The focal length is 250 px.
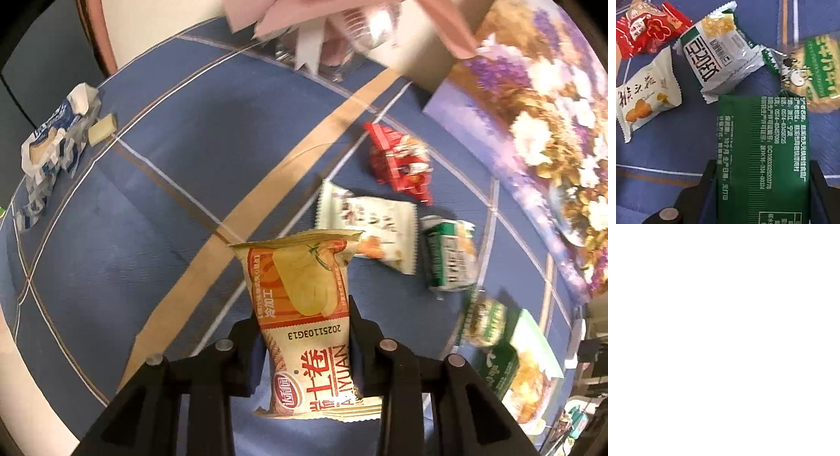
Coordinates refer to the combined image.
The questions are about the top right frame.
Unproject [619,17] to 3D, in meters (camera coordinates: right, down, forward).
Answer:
(-0.172, -0.142, 0.346)

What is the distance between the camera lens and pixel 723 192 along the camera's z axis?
10.6 centimetres

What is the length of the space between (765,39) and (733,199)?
14.4cm

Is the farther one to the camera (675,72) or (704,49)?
(675,72)

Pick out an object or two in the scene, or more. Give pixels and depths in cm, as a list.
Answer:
- green packet [764,173]: 10.3 cm

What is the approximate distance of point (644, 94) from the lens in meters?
0.23

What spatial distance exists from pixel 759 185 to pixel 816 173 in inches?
0.98

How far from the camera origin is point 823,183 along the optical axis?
0.09 m

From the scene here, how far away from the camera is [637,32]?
0.744 ft

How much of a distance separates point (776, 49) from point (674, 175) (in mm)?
136

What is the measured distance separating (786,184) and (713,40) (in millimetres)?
136

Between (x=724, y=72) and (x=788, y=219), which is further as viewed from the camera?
(x=724, y=72)

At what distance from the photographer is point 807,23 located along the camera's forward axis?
0.623 feet

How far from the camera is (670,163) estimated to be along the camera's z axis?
21.2 centimetres

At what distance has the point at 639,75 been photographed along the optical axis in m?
0.24

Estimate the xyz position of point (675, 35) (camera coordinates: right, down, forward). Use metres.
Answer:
(-0.055, -0.078, 0.247)

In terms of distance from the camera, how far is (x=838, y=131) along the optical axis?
0.15m

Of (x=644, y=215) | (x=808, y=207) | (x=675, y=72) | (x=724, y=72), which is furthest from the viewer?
(x=675, y=72)
